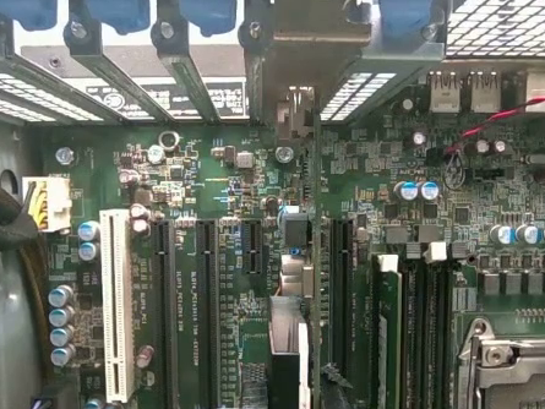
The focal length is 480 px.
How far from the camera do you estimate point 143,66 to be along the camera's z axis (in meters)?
0.131

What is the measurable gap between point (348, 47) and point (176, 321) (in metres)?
0.157

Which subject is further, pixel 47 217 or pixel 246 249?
pixel 246 249

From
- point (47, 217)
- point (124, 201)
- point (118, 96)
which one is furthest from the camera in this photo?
point (124, 201)

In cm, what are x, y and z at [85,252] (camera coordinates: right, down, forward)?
(-8.5, 2.2, 21.5)

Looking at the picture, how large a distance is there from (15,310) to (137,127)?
9.7 centimetres

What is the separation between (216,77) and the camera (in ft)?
0.478

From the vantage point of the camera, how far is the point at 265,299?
0.225 metres

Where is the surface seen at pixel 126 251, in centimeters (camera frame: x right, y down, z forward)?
(-6.6, 2.1, 21.6)

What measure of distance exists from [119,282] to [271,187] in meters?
0.080

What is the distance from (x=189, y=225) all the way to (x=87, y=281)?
5.4 cm

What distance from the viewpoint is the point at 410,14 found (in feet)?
0.344

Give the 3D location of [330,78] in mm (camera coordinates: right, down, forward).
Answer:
(16, -34, 133)

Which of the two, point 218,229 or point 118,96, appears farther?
point 218,229

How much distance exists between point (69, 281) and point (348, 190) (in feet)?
0.446

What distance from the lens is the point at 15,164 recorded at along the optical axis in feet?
0.687

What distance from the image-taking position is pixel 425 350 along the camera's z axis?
22.4 centimetres

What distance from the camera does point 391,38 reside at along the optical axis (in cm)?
11.5

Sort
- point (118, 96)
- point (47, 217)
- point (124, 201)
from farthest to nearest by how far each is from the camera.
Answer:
point (124, 201) → point (47, 217) → point (118, 96)

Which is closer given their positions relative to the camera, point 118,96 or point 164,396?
point 118,96

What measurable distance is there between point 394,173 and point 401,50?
0.115 meters

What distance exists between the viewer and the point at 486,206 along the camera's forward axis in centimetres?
22.6

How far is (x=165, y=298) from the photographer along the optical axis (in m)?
0.222
